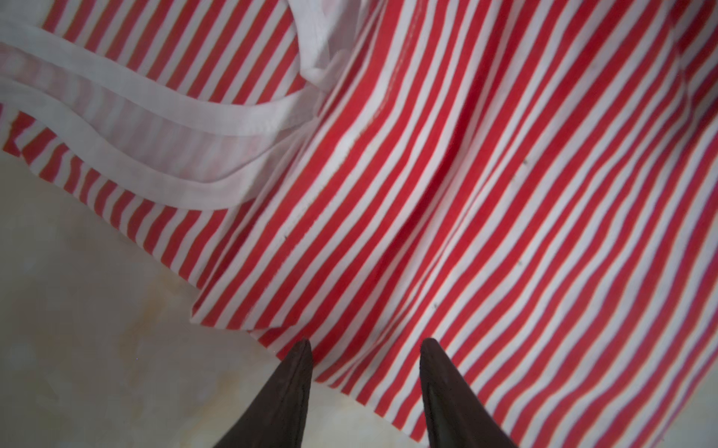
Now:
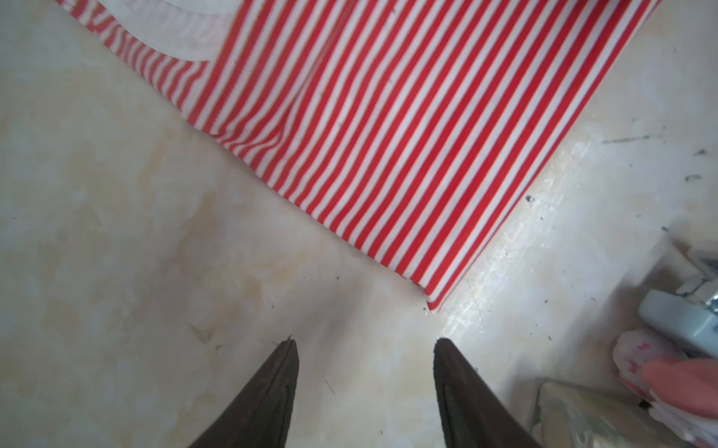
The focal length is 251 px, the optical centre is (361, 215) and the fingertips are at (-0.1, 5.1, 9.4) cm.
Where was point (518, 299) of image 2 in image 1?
out of view
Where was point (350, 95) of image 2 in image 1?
[454, 275]
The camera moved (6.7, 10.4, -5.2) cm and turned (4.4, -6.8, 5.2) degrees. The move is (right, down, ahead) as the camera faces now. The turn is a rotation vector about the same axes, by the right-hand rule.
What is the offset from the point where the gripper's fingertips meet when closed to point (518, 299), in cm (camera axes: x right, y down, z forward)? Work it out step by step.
Same point in image 1: out of view, so can't triangulate
Estimated depth ~ 15.8 cm
Right of the camera ~ 9.9 cm
Down from the camera ~ 4.9 cm
From the fingertips = (right, down, depth) - fingertips = (9.9, 4.9, 15.8) - (-0.1, 5.1, 9.4) = (10.0, -0.2, 6.4) cm
Between the fingers? no
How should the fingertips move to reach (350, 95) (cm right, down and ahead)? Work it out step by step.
Same point in image 1: (454, 275)
Lens distortion: small
Corrected for the turn = (454, 275) rotated by (-4.4, 6.8, -5.2) degrees = (499, 289)
Shift in y = 289 - 95 = 194 px
Pixels from centre = 289 - 215 = 74 px
Depth = (focal length * move down - pixels from centre * move ahead) / shift = (251 * 10.4 - 74 * (-5.2)) / 194 = (2610.4 - (-384.8)) / 194 = 2995.2 / 194 = 15.4 cm
Right of the camera ~ -0.7 cm
Down from the camera ~ -7.0 cm
From the fingertips = (right, down, depth) - fingertips = (-0.7, -7.0, 15.4) - (-0.1, 5.1, 9.4) = (-0.6, -12.1, 6.0) cm
Between the fingers? no
